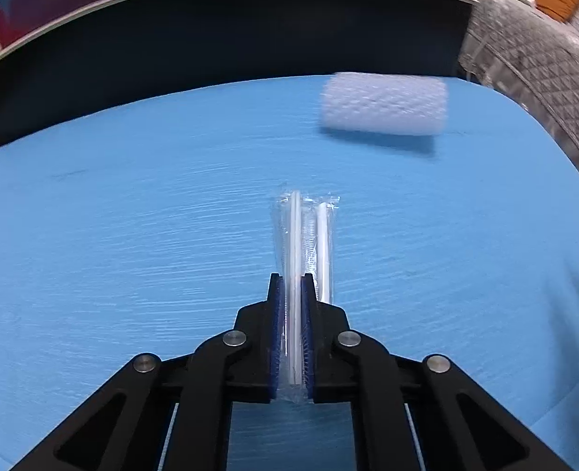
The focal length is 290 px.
nearer of the blue tabletop at pixel column 104, row 261 and the spot at pixel column 68, row 96: the blue tabletop at pixel column 104, row 261
range the spot at pixel column 68, row 96 to the blue tabletop at pixel column 104, row 261: 19 centimetres
measured distance the spot at pixel column 87, row 354 to the spot at pixel column 336, row 314: 12 centimetres
